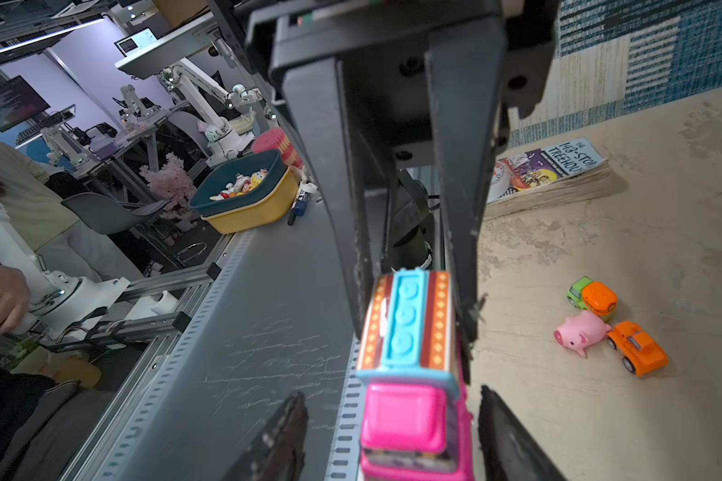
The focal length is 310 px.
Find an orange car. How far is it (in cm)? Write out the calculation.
Pixel: (629, 339)
Opposite edges: (622, 359), (651, 337)
Span in the image = √((651 - 622)² + (359 - 337)²) = 36 px
True span ≈ 3.2 cm
Distance from the camera = focal length · true span / span in the image = 310 · 3.2 / 36 = 27.6 cm
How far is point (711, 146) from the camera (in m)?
0.434
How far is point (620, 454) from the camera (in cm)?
25.8
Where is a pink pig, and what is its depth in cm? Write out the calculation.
Pixel: (583, 329)
Opposite edges: (567, 348), (595, 314)
Span in the image = √((595 - 567)² + (348 - 314)²) = 44 px
True span ≈ 4.3 cm
Distance from the camera = focal length · true span / span in the image = 310 · 4.3 / 44 = 30.3 cm
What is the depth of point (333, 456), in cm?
34.5
